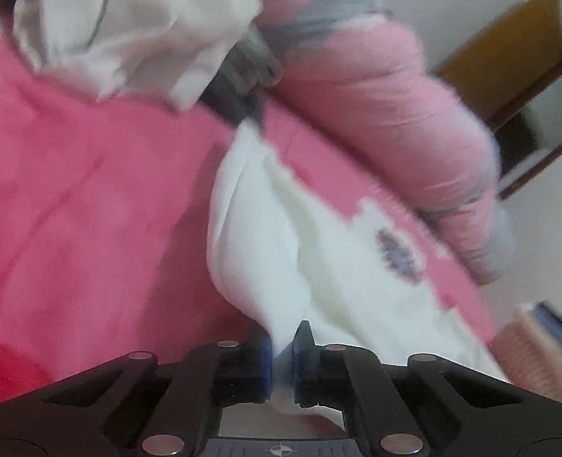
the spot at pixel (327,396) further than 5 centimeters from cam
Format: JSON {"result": true}
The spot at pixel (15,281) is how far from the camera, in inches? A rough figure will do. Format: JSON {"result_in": 5}
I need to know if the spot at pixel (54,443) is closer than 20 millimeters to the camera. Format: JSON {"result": false}
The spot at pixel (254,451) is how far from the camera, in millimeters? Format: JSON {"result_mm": 59}
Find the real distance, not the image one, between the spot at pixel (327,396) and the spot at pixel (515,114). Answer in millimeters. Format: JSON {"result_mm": 3067}
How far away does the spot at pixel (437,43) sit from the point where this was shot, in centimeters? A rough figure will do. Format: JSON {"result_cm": 228}
